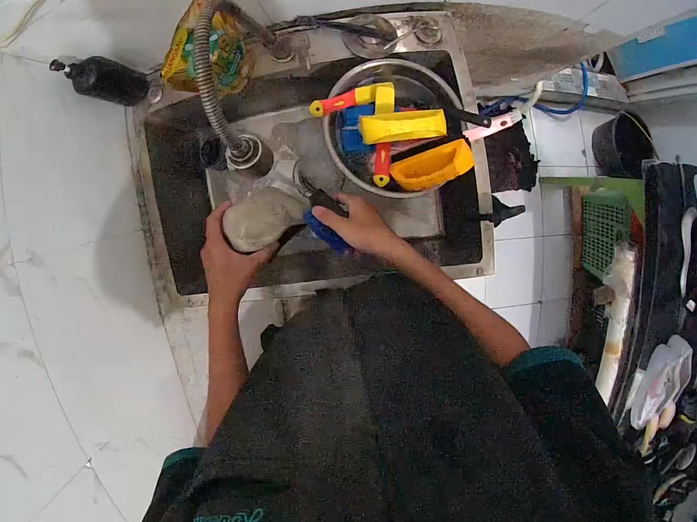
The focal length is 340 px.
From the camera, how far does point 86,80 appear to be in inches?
13.67

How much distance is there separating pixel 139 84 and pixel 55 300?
15.40 inches

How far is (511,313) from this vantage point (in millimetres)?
1337

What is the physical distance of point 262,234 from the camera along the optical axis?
470mm

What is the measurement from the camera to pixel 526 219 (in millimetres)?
1249

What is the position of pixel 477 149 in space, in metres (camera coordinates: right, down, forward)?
(0.213, -0.177, 0.497)

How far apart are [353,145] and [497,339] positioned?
1.086ft

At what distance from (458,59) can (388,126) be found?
22.1 cm

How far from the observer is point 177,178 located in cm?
63.0

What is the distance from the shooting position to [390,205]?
32.18 inches

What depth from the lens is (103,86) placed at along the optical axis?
0.377m

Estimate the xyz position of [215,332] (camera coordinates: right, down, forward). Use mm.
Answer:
(-182, 98, 433)

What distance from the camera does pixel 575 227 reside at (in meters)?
1.196

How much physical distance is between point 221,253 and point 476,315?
1.115 feet

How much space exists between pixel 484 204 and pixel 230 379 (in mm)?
469

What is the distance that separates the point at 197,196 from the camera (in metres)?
0.676

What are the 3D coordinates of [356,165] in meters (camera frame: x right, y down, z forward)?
(0.015, -0.141, 0.493)
